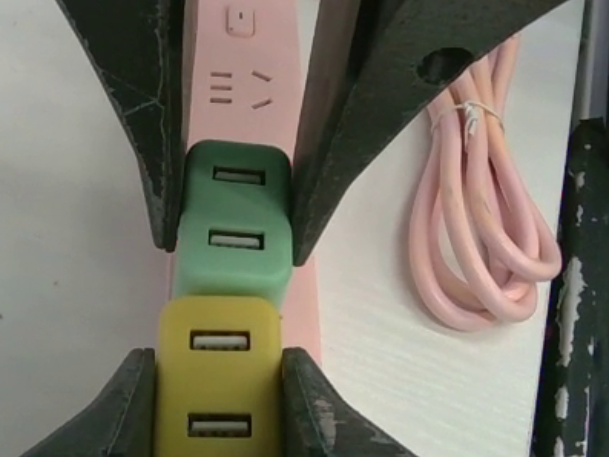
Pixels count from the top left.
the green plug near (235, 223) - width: 1.0 in
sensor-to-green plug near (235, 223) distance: 5.8 in
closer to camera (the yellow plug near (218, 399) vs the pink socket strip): the yellow plug
